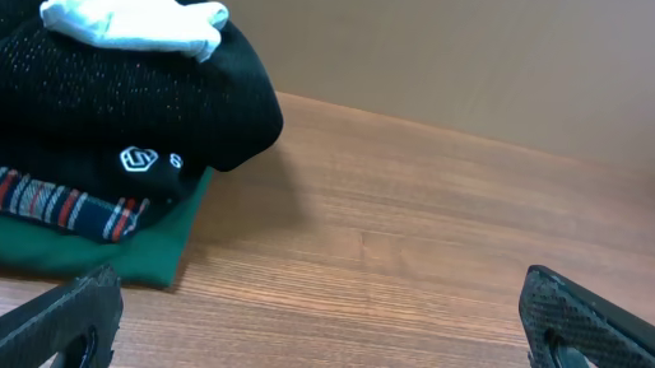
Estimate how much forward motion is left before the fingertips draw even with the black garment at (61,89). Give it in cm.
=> 15.9cm.
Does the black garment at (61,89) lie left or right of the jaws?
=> Left, that's it.
